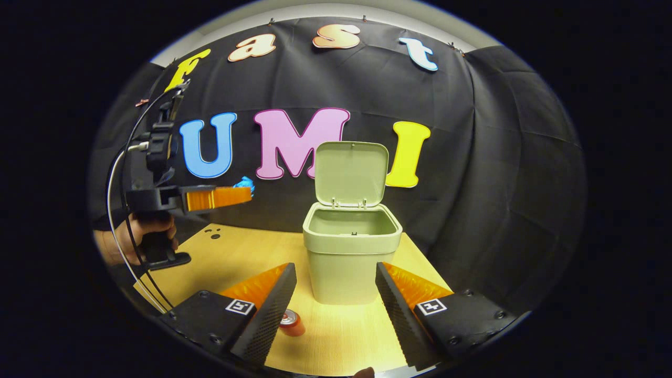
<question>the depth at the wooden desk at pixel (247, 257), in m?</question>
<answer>Around 0.578 metres.</answer>
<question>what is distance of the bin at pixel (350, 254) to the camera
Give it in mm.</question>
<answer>Around 305 millimetres.</answer>
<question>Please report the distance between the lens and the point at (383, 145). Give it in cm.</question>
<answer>Around 59.5 centimetres.</answer>
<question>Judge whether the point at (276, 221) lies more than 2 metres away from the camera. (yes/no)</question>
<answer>No.</answer>
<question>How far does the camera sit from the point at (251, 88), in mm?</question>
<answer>Around 465 millimetres.</answer>
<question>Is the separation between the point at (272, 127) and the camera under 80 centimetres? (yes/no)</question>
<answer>Yes.</answer>
